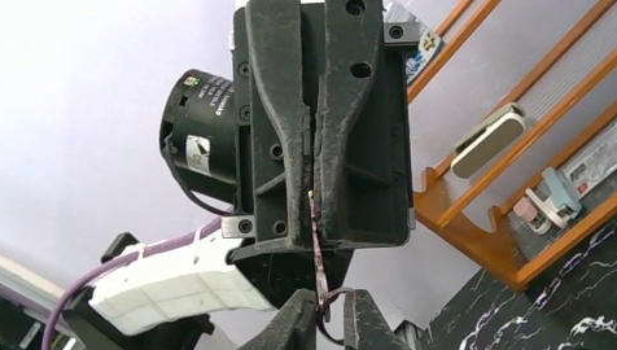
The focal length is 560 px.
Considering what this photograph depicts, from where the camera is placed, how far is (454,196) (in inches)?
27.66

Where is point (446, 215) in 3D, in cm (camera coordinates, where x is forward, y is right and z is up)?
(66.2, 16.6, -4.9)

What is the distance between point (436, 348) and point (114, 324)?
1.630 feet

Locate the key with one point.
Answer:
(316, 248)

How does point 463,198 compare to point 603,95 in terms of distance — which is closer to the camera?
point 463,198

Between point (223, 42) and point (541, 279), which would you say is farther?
point (223, 42)

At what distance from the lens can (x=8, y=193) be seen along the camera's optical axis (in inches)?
34.33

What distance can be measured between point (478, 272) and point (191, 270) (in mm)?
549

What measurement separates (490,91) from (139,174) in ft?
1.708

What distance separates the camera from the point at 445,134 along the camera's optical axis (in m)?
0.815

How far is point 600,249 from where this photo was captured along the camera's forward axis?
2.061 ft

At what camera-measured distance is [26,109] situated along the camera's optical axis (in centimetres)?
83.1

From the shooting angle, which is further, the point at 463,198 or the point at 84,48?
the point at 84,48

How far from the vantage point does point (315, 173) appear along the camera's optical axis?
0.166 m

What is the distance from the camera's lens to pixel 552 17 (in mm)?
757

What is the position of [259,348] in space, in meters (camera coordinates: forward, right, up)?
(0.097, -0.008, -0.030)

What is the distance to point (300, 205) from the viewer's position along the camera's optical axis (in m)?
0.158

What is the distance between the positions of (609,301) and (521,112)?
0.232 metres
